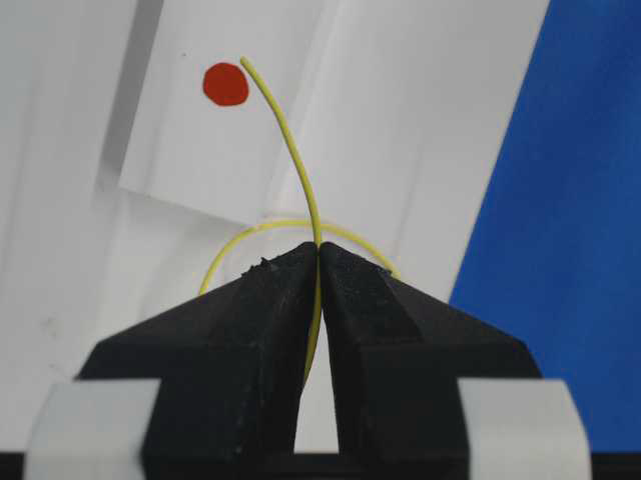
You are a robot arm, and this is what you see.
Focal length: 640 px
the depth at the spot at pixel [28, 386] (inches)?

10.9 inches

camera to the spot at pixel [321, 184] distance pls
Measure in inches.

10.5 inches

Estimate the distance between the camera and the spot at pixel [323, 177]. Measure in inches.

10.5 inches

Quick one: depth of the spot at pixel [332, 216] (inches)?

10.6 inches

Please give distance of the spot at pixel [323, 177] from the spot at pixel [631, 421]. Measure in inches.

7.6 inches

What depth would a depth sensor at the camera report for the spot at pixel [437, 102] (inches)?

10.4 inches

Checking: how far is the spot at pixel [332, 216] from the spot at pixel [437, 102] (inches)?

2.5 inches

Work out how far the spot at pixel [511, 331] is from the spot at pixel [321, 184]. Measure in inches.

4.4 inches

